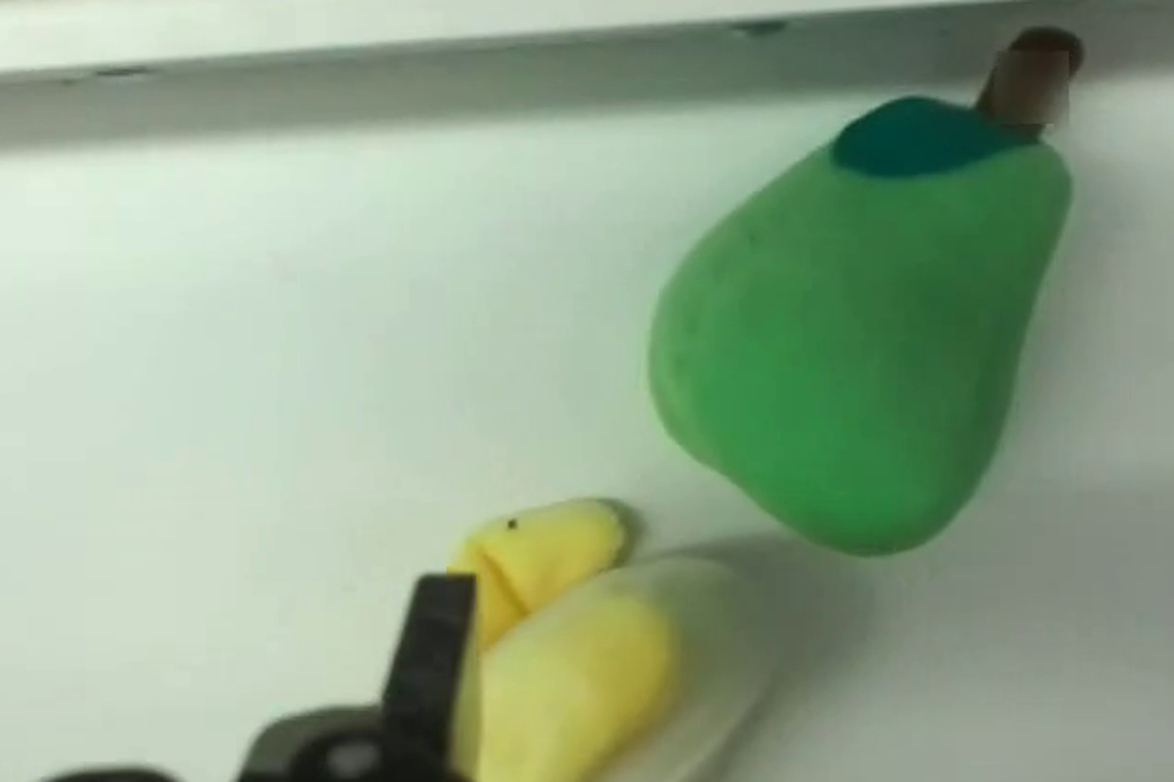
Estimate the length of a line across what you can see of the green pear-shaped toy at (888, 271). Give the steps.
Real size ≈ 5.6 cm
Edges: (720, 221), (1035, 315)
Size in pixels = √((1035 - 720)² + (315 - 221)²) = 329 px
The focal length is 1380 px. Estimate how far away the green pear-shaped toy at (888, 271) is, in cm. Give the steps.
Depth = focal length × real size / size in pixels = 1380 × 5.6 / 329 = 23.5 cm
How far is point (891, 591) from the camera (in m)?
0.286
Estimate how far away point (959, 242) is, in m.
0.225
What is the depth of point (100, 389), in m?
0.282
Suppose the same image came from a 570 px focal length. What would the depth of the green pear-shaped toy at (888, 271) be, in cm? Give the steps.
Depth = focal length × real size / size in pixels = 570 × 5.6 / 329 = 9.7 cm
